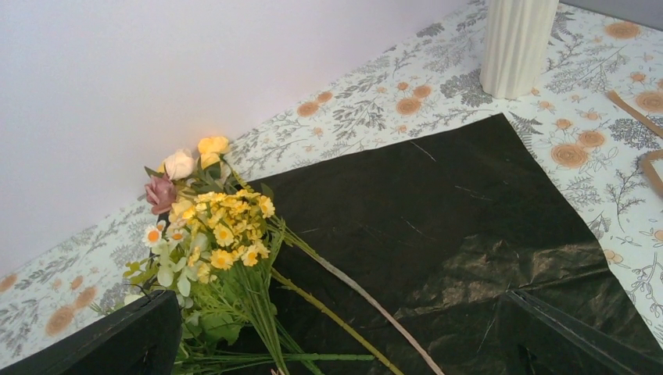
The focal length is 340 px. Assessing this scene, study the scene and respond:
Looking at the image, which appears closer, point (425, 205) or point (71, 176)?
point (425, 205)

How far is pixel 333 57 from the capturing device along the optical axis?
0.621 metres

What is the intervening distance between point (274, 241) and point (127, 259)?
0.280 metres

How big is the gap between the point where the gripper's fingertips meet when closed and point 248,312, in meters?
0.271

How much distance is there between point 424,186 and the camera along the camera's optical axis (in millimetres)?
455

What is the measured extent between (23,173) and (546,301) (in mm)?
680

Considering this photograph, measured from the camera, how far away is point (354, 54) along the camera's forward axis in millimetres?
640

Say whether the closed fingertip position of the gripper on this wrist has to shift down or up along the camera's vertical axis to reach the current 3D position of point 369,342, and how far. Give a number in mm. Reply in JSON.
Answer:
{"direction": "down", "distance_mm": 129}

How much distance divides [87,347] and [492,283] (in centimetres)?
37.3

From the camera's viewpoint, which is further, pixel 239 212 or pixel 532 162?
pixel 532 162

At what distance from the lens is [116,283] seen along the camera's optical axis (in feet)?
1.590

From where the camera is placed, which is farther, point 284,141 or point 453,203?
point 284,141

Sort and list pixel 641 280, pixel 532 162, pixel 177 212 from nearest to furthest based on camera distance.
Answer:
pixel 641 280 → pixel 532 162 → pixel 177 212

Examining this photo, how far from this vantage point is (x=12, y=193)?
48.3 cm

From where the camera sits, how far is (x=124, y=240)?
1.749 ft

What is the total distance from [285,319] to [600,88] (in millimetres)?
539

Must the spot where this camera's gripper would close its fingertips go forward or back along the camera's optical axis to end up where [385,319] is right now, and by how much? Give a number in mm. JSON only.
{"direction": "forward", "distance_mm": 269}

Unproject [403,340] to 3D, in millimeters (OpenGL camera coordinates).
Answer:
(73, -159, -347)

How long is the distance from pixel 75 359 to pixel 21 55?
506mm

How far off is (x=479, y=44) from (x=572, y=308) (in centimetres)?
47.4

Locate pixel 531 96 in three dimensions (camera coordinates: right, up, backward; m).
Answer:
(0.300, 0.136, -0.507)

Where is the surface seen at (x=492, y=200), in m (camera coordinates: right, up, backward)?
(0.196, -0.017, -0.413)

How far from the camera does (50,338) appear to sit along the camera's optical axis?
1.496 ft

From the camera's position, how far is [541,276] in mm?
348

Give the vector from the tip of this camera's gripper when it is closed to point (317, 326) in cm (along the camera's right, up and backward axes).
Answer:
(-1.9, -12.1, -28.1)

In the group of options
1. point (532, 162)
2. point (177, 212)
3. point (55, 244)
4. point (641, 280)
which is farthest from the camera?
point (55, 244)

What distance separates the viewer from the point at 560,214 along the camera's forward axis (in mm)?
378
